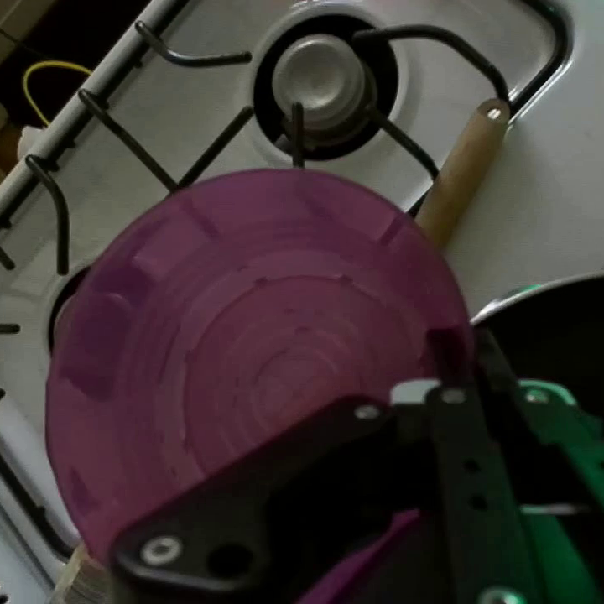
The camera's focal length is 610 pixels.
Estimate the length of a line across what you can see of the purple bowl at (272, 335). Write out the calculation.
True size ≈ 11.7 cm
Edges: (46, 425), (416, 225)
Size in pixels = √((416 - 46)² + (425 - 225)²) = 421 px
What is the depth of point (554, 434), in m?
0.112
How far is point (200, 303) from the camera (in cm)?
18.5
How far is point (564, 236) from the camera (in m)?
0.334
